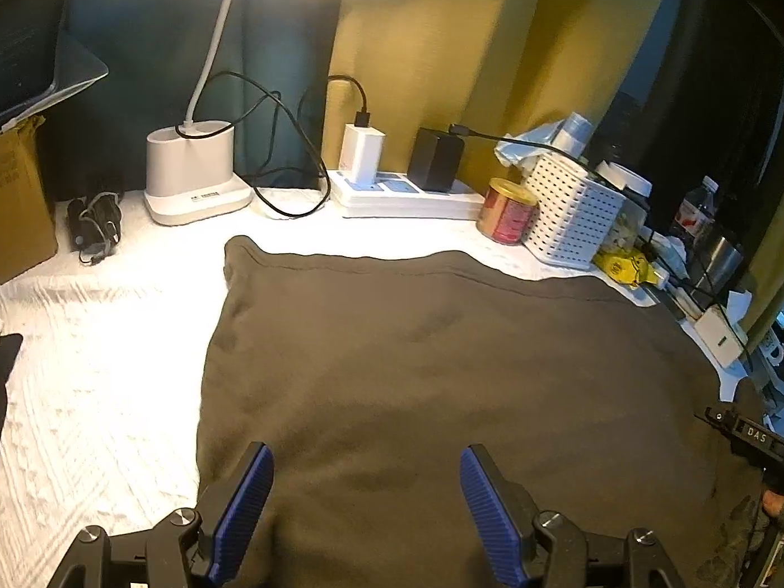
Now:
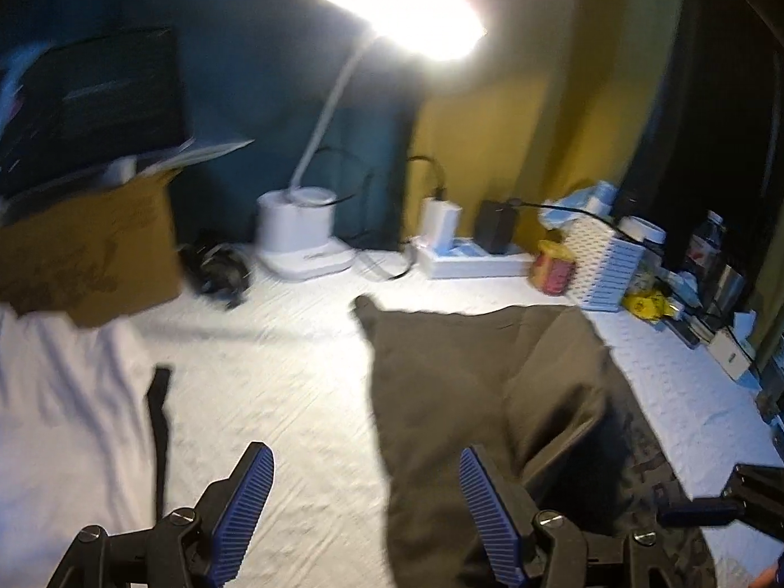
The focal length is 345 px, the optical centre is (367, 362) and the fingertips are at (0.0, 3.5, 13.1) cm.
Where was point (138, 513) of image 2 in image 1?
out of view
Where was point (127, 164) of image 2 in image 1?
out of view
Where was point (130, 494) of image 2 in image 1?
out of view
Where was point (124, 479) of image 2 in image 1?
out of view
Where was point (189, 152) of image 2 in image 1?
[48, 96]
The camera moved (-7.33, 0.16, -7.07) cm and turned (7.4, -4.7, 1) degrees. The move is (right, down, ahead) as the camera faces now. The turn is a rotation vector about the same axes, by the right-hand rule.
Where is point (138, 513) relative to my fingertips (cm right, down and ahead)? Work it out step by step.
Same point in image 1: out of view, so can't triangulate
Estimated depth ≈ 14.1 cm
Right of the camera ≈ -12.3 cm
Down from the camera ≈ 8.1 cm
From the fingertips = (right, down, depth) − fingertips = (-12.3, 8.1, 14.1) − (0.0, 3.5, 13.1) = (-12.3, 4.6, 1.0) cm
Between the fingers? no
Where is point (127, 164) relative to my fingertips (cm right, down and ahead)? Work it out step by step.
Same point in image 1: out of view, so can't triangulate
Estimated depth ≈ 17.7 cm
Right of the camera ≈ -17.7 cm
Down from the camera ≈ -14.7 cm
From the fingertips = (right, down, depth) − fingertips = (-17.7, -14.7, 17.7) − (0.0, 3.5, 13.1) = (-17.7, -18.2, 4.6) cm
Between the fingers? no
